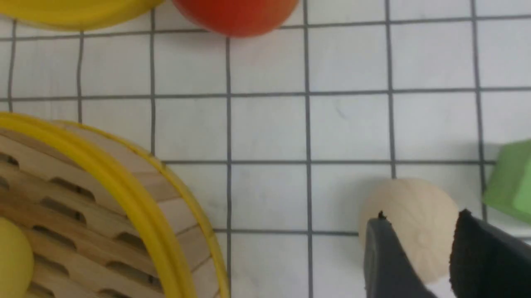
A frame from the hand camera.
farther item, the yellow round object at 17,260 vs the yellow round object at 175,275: the yellow round object at 17,260
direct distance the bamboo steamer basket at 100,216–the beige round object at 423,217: 159 mm
